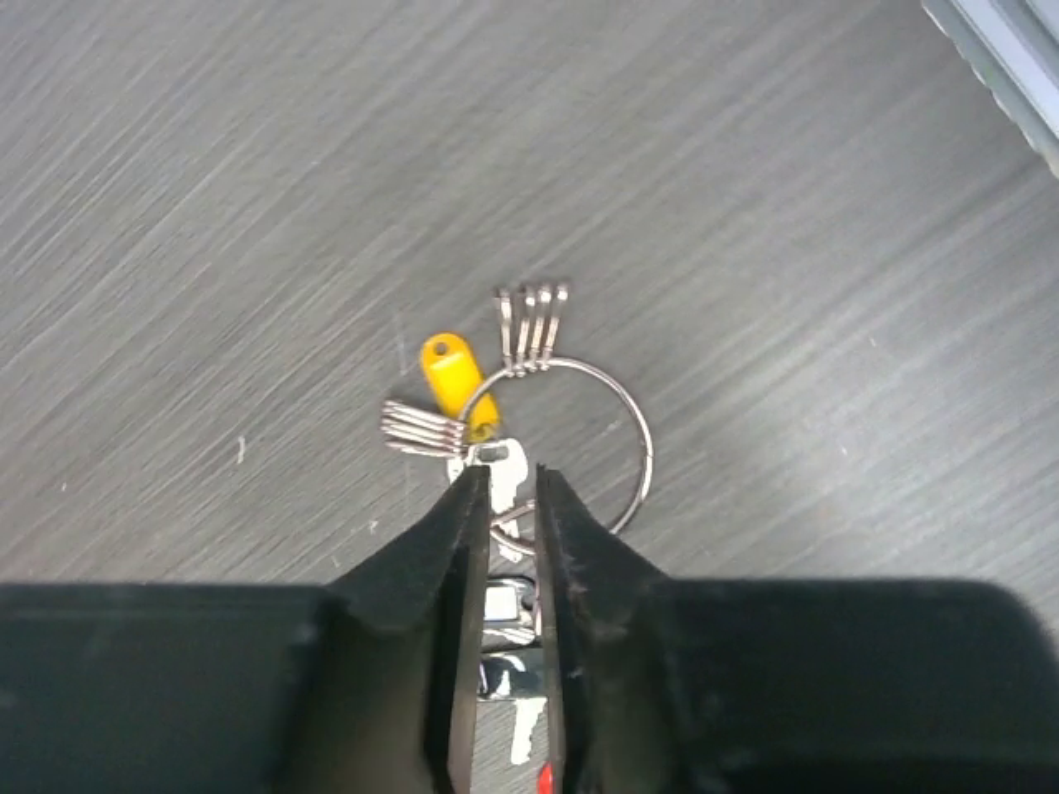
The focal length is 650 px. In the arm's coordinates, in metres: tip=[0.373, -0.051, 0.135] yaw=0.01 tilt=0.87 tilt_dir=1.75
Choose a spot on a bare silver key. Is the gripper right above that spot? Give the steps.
Bare silver key: at (505, 455)
Where the gripper would land: (577, 441)
Error right in the picture ≈ -0.030 m
Error up in the picture ≈ -0.006 m
Picture right, in the arm's axes = (cos(yaw), sin(yaw)) = (cos(0.01), sin(0.01)) = (1.000, 0.010)
Picture up, in the arm's axes = (-sin(yaw), cos(yaw)) = (-0.010, 1.000)
Move = error right × picture right + error up × picture up = -0.030 × (1.000, 0.010) + (-0.006) × (-0.010, 1.000) = (-0.030, -0.006) m
New position = tip + move = (0.373, -0.051) + (-0.030, -0.006) = (0.343, -0.057) m
Length of the move = √((-0.030)² + (-0.006)²) = 0.031 m
Lined up (within 0.02 m)? 0.031 ≥ 0.02, so no
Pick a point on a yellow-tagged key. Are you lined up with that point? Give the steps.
Yellow-tagged key: at (450, 368)
Where the gripper would land: (577, 441)
Error right in the picture ≈ -0.053 m
Error up in the picture ≈ 0.031 m
Picture right, in the arm's axes = (cos(yaw), sin(yaw)) = (cos(0.01), sin(0.01)) = (1.000, 0.010)
Picture up, in the arm's axes = (-sin(yaw), cos(yaw)) = (-0.010, 1.000)
Move = error right × picture right + error up × picture up = -0.053 × (1.000, 0.010) + 0.031 × (-0.010, 1.000) = (-0.053, 0.030) m
New position = tip + move = (0.373, -0.051) + (-0.053, 0.030) = (0.320, -0.021) m
Length of the move = √((-0.053)² + 0.030²) = 0.061 m
Lined up (within 0.02 m)? 0.061 ≥ 0.02, so no
